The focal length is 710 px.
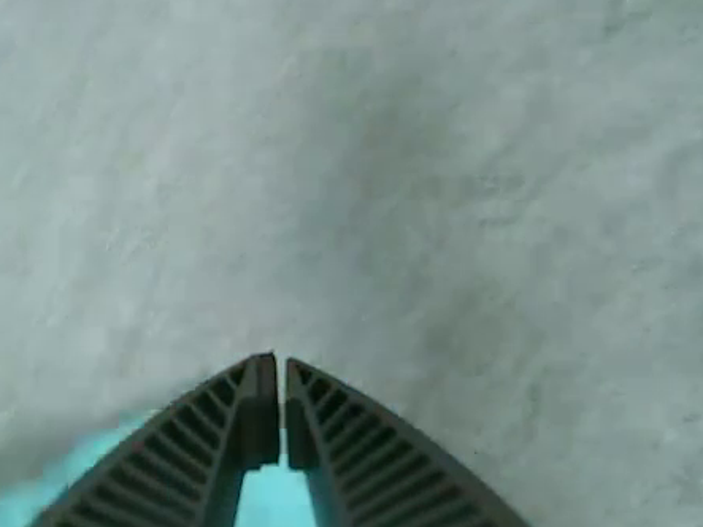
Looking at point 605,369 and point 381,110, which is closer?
point 605,369

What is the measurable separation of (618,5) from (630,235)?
4.06 inches

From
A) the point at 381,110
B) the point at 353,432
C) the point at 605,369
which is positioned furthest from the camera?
the point at 381,110

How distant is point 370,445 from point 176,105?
0.879 feet

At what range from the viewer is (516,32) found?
0.321 metres

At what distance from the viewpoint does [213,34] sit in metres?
0.344

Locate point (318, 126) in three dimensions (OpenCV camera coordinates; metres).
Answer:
(-0.015, -0.063, 0.325)

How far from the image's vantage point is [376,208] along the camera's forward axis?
1.024 feet

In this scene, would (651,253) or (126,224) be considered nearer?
(651,253)

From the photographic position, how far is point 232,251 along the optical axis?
0.317 meters

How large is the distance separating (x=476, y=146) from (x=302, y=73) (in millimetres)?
88

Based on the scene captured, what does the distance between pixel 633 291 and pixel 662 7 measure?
0.125 metres

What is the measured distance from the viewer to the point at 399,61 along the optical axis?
12.83 inches

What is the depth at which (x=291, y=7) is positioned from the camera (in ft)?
1.118

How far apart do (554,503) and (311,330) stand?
0.379 feet

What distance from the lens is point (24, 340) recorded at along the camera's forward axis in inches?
12.69

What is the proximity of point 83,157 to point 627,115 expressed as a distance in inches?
9.71

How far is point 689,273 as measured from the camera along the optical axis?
0.288 m

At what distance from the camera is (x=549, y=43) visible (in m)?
0.317

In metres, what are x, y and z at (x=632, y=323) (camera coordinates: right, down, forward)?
(0.110, 0.023, 0.287)

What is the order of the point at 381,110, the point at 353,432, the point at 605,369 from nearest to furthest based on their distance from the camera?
the point at 353,432 < the point at 605,369 < the point at 381,110

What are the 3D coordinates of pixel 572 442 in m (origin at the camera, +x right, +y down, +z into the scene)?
(0.084, 0.068, 0.281)
